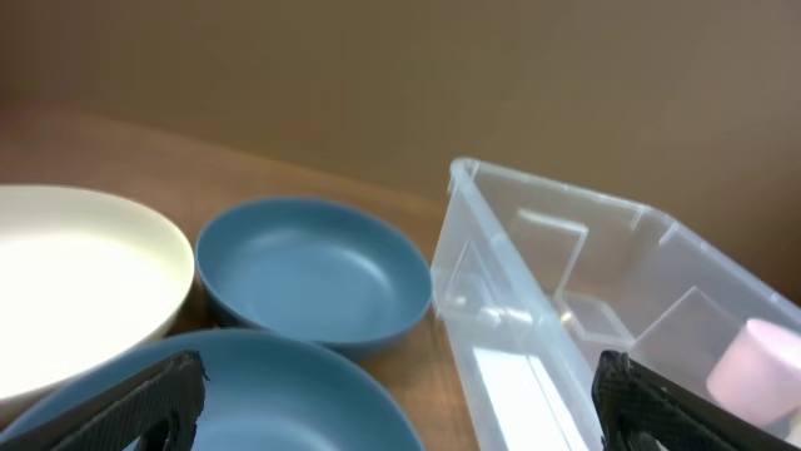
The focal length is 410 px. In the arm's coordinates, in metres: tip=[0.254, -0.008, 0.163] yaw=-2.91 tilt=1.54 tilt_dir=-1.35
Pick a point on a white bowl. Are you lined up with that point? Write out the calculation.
White bowl: pixel (98, 264)
Spot straight below the gripper: below the image
Error right in the image ≈ -0.204 m
Error up in the image ≈ 0.205 m
Image right, in the arm's axes = (cos(yaw), sin(yaw)) = (cos(-2.91), sin(-2.91)) = (-0.973, -0.230)
Image up, in the arm's axes = (-sin(yaw), cos(yaw)) = (0.230, -0.973)
Move = error right × image right + error up × image up = -0.204 × (-0.973, -0.230) + 0.205 × (0.230, -0.973) = (0.246, -0.153) m
Target = tip + move = (0.254, -0.008) + (0.246, -0.153) = (0.500, -0.161) m
Distance to move = √(0.246² + (-0.153)²) = 0.290 m
Lined up (within 0.02 m)? 0.290 ≥ 0.02, so no
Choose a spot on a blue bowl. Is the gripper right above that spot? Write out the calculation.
Blue bowl: pixel (316, 276)
Spot straight below the gripper: below the image
Error right in the image ≈ -0.034 m
Error up in the image ≈ 0.252 m
Image right, in the arm's axes = (cos(yaw), sin(yaw)) = (cos(-2.91), sin(-2.91)) = (-0.973, -0.230)
Image up, in the arm's axes = (-sin(yaw), cos(yaw)) = (0.230, -0.973)
Move = error right × image right + error up × image up = -0.034 × (-0.973, -0.230) + 0.252 × (0.230, -0.973) = (0.091, -0.237) m
Target = tip + move = (0.254, -0.008) + (0.091, -0.237) = (0.345, -0.245) m
Distance to move = √(0.091² + (-0.237)²) = 0.254 m
Lined up (within 0.02 m)? 0.254 ≥ 0.02, so no
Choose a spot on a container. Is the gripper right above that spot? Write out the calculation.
Container: pixel (573, 274)
Spot straight below the gripper: below the image
Error right in the image ≈ 0.245 m
Error up in the image ≈ 0.315 m
Image right, in the arm's axes = (cos(yaw), sin(yaw)) = (cos(-2.91), sin(-2.91)) = (-0.973, -0.230)
Image up, in the arm's axes = (-sin(yaw), cos(yaw)) = (0.230, -0.973)
Move = error right × image right + error up × image up = 0.245 × (-0.973, -0.230) + 0.315 × (0.230, -0.973) = (-0.166, -0.363) m
Target = tip + move = (0.254, -0.008) + (-0.166, -0.363) = (0.088, -0.371) m
Distance to move = √((-0.166)² + (-0.363)²) = 0.399 m
Lined up (within 0.02 m)? 0.399 ≥ 0.02, so no
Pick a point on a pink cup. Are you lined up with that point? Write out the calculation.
Pink cup: pixel (755, 377)
Spot straight below the gripper: below the image
Error right in the image ≈ 0.319 m
Error up in the image ≈ 0.156 m
Image right, in the arm's axes = (cos(yaw), sin(yaw)) = (cos(-2.91), sin(-2.91)) = (-0.973, -0.230)
Image up, in the arm's axes = (-sin(yaw), cos(yaw)) = (0.230, -0.973)
Move = error right × image right + error up × image up = 0.319 × (-0.973, -0.230) + 0.156 × (0.230, -0.973) = (-0.275, -0.225) m
Target = tip + move = (0.254, -0.008) + (-0.275, -0.225) = (-0.021, -0.233) m
Distance to move = √((-0.275)² + (-0.225)²) = 0.355 m
Lined up (within 0.02 m)? 0.355 ≥ 0.02, so no
